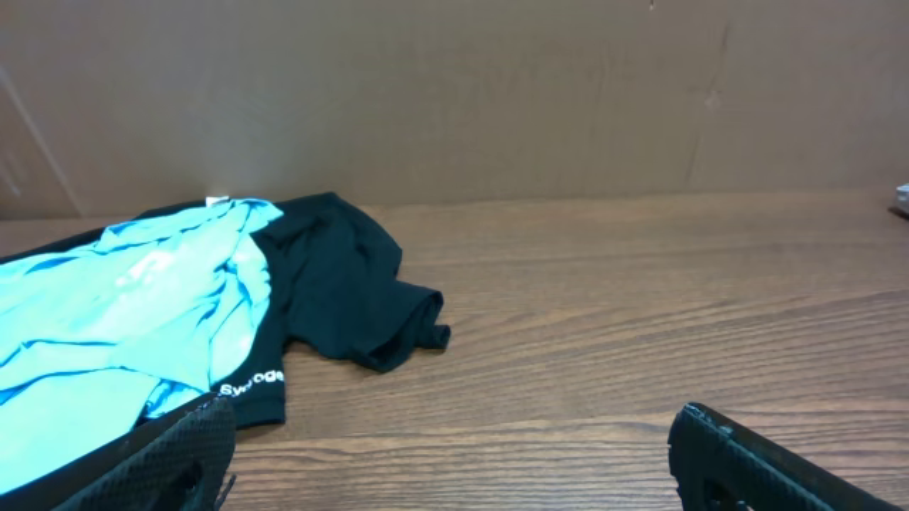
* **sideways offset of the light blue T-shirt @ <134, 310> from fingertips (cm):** 26 to the left
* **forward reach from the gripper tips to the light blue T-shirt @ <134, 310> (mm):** 237
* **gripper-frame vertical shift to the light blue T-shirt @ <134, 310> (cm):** 13 down
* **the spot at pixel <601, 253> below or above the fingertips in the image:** above
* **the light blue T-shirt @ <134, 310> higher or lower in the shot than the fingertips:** higher
